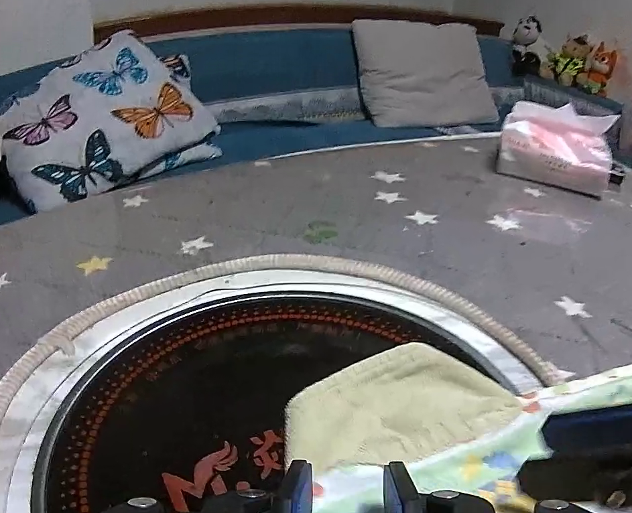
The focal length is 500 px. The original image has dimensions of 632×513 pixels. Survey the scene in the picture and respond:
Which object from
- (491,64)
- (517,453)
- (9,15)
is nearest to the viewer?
(517,453)

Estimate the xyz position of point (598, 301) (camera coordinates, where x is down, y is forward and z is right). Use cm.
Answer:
(2.5, 30.7, 19.6)

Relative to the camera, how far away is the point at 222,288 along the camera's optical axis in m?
0.31

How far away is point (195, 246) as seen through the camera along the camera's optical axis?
0.36 m

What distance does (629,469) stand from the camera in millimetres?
115

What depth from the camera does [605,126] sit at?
0.48 meters

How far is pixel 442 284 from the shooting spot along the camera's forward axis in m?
0.32

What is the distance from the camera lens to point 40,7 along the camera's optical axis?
1426 mm

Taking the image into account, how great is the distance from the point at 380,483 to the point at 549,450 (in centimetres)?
7.7

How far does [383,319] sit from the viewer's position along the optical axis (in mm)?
292

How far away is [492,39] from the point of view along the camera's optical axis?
2173 mm

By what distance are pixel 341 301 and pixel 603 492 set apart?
0.20 meters

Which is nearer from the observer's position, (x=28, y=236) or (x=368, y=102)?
(x=28, y=236)

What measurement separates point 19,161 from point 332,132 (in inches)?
40.62

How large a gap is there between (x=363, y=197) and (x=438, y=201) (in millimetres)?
67

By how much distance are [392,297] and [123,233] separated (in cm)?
21.8

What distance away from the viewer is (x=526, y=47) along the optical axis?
88.21 inches

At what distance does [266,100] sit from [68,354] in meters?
1.67

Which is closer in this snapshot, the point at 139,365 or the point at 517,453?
the point at 517,453

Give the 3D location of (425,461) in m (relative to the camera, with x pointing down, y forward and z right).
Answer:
(0.080, 0.181, 0.043)

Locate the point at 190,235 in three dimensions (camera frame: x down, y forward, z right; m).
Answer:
(-0.018, 0.374, -0.095)

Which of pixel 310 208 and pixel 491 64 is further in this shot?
pixel 491 64

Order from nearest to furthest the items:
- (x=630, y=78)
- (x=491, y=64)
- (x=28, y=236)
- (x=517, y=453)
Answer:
(x=517, y=453) → (x=28, y=236) → (x=630, y=78) → (x=491, y=64)
